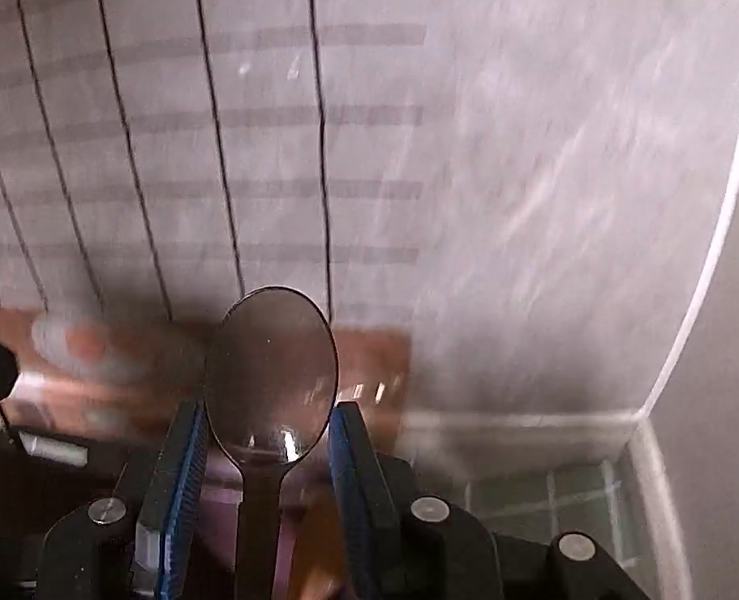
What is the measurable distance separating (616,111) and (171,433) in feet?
0.611

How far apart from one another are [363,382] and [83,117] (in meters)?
0.184

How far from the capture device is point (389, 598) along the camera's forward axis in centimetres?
6.9

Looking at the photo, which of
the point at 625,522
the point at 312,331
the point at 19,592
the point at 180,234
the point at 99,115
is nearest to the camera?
the point at 19,592

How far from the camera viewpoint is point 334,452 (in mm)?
114

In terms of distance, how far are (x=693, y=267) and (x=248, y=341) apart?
8.19 inches

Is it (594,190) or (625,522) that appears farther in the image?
(625,522)

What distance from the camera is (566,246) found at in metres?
0.205

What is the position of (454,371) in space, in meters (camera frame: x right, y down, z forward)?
(0.044, 0.036, 0.250)

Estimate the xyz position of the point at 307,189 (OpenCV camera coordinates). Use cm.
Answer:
(-2.4, -4.4, 19.5)

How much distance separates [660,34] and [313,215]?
163 mm

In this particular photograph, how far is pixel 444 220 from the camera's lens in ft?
0.659

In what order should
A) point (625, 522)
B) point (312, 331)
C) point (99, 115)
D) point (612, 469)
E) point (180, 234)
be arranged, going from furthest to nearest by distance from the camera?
point (612, 469), point (625, 522), point (180, 234), point (99, 115), point (312, 331)

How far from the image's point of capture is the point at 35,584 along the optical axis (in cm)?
5.0

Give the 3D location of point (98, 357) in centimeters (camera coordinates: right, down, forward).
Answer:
(-15.7, 3.5, 25.9)

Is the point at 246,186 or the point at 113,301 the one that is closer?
the point at 246,186

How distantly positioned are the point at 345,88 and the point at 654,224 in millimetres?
145

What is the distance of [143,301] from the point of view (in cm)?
23.4

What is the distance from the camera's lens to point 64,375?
0.888 ft

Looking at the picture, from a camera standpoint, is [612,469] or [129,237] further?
[612,469]

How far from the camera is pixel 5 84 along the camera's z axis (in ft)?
0.533

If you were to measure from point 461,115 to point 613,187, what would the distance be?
7.2cm

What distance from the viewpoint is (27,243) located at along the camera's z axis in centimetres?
21.5
